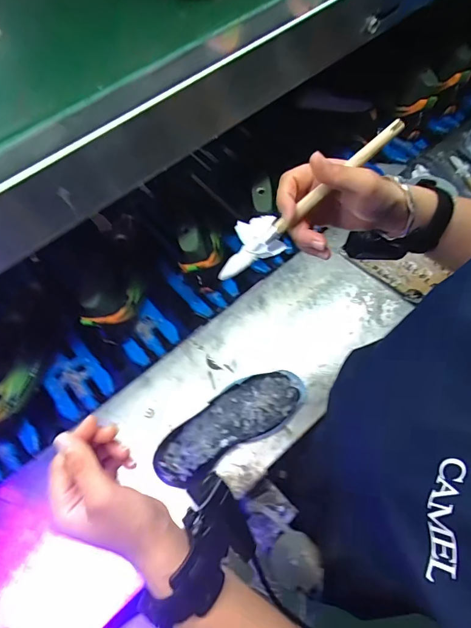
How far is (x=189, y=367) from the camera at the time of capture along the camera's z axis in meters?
0.662

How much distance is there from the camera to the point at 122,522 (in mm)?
264

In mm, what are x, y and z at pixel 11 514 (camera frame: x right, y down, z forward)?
(-314, 282, 567)

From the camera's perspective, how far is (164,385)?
0.648 m

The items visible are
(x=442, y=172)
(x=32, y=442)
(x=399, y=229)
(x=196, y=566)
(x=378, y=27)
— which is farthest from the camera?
(x=442, y=172)

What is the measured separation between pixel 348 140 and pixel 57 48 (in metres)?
0.588

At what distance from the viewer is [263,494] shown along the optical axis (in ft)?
1.989

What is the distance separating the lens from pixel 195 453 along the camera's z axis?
57.7 cm

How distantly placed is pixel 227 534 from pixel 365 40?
61.5cm

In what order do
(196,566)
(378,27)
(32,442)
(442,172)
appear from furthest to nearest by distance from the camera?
(442,172), (32,442), (378,27), (196,566)

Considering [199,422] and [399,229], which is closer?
[399,229]

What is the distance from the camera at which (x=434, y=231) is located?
0.395 meters

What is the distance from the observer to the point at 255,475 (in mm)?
580

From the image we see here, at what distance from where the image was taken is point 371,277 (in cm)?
72.3

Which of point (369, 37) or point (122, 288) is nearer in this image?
point (369, 37)

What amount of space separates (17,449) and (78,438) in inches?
17.82

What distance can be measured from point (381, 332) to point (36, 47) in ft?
2.529

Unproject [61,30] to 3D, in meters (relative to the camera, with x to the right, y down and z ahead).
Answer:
(-0.280, -0.457, 0.649)

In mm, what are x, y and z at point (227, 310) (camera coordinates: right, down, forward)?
(-13, -7, 706)

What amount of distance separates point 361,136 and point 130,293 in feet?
2.029

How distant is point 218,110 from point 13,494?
64.0 centimetres

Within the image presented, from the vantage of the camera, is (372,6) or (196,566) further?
(372,6)

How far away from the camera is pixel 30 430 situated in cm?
64.8
